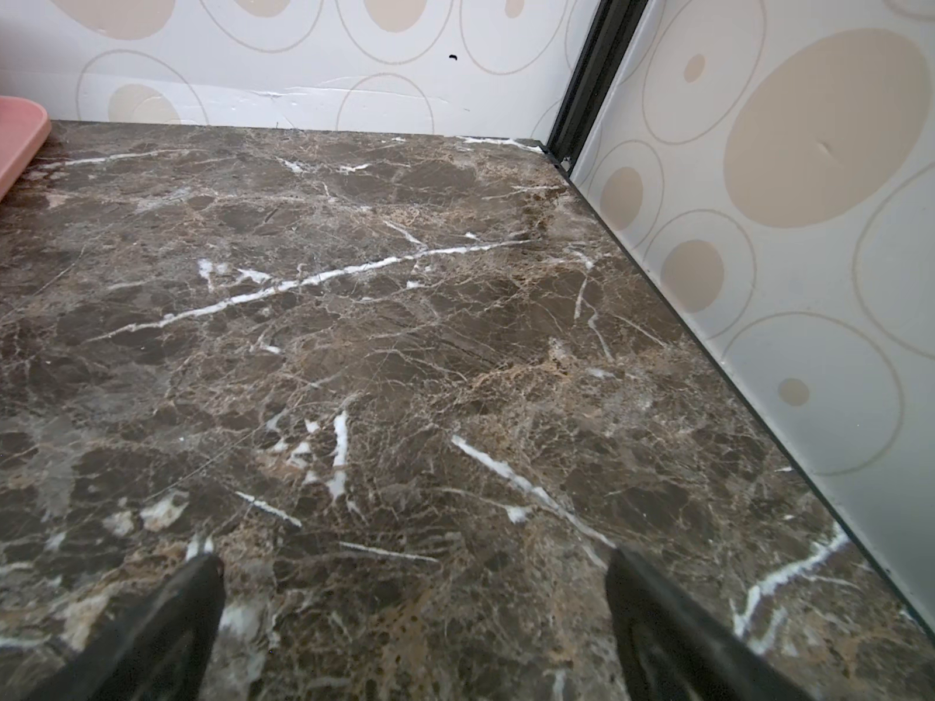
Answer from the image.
The pink tray at column 3, row 125: still ahead of the fingertips after they advance 40 centimeters in the direction they face? Return JSON.

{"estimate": false}

How much left-right adjustment before the fingers are lined up with the pink tray at column 3, row 125, in cm? Roughly is fine. Return JSON. Use signs: + is right.

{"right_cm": -29}

Please report the up or down distance, in the wrist camera image, between the gripper's pointing line and the pink tray at column 3, row 125. I need it in cm. Roughly is fine. Return JSON. Positive means down.

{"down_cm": -9}

